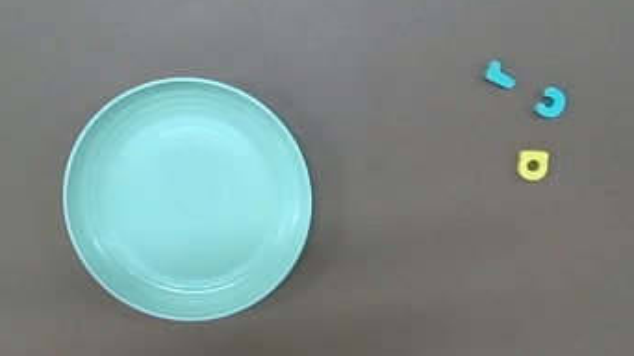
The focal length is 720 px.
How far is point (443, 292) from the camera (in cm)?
63.1
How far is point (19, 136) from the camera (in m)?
0.585
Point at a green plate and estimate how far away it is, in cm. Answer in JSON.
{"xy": [186, 177], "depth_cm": 59.4}
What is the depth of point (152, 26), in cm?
57.4
